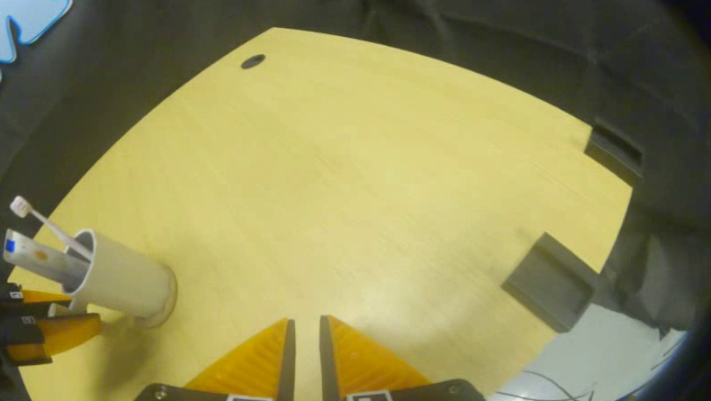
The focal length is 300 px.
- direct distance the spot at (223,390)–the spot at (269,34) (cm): 73.9
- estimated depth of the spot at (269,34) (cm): 57.9
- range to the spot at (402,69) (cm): 36.8
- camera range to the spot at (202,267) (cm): 25.7
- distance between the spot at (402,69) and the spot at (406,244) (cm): 27.5
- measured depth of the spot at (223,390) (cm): 7.0
